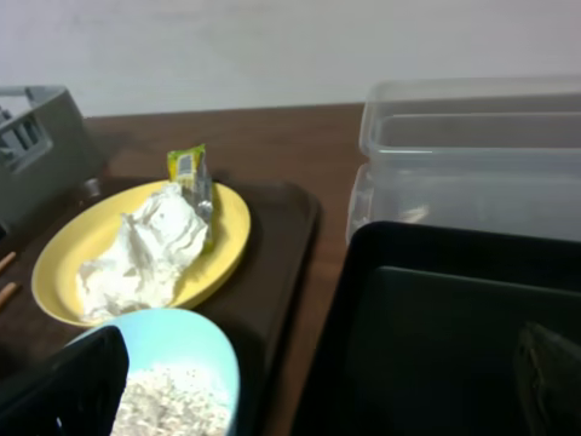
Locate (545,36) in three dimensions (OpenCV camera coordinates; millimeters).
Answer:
(322, -229, 474)

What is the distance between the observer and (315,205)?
0.38 metres

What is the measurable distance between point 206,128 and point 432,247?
390 mm

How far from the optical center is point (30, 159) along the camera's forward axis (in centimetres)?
42.7

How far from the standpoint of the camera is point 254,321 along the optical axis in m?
0.29

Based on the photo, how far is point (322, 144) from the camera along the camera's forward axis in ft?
1.61

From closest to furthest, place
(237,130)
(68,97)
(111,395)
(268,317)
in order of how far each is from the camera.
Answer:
(111,395) → (268,317) → (68,97) → (237,130)

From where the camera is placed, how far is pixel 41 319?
12.62 inches

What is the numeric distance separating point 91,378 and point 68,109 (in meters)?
0.47

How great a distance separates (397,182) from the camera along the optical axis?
0.38m

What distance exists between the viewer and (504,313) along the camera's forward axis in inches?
10.44

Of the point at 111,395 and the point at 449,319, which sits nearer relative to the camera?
the point at 111,395

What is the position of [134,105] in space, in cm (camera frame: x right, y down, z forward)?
(-24.7, -17.8, 63.7)

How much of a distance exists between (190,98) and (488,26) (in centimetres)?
42.9

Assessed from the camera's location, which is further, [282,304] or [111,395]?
[282,304]

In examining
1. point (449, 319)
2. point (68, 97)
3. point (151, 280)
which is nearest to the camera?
point (449, 319)

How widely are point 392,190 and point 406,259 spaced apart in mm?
96

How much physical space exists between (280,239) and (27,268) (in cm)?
23.5

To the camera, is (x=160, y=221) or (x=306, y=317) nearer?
(x=306, y=317)

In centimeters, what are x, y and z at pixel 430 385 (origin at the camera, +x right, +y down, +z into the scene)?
(8.6, 10.2, 23.5)

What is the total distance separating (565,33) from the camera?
1.533 ft

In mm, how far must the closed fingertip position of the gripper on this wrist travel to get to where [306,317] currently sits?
198

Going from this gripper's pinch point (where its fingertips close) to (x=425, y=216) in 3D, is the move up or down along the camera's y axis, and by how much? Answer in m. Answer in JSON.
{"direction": "up", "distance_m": 0.036}

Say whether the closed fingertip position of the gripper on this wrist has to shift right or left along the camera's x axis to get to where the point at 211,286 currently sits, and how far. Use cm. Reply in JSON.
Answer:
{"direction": "left", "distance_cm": 6.5}

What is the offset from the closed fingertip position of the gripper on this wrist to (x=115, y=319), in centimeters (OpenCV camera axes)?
(-11.7, 3.0, 16.3)

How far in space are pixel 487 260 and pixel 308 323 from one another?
13.9 cm

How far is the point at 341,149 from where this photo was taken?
1.564ft
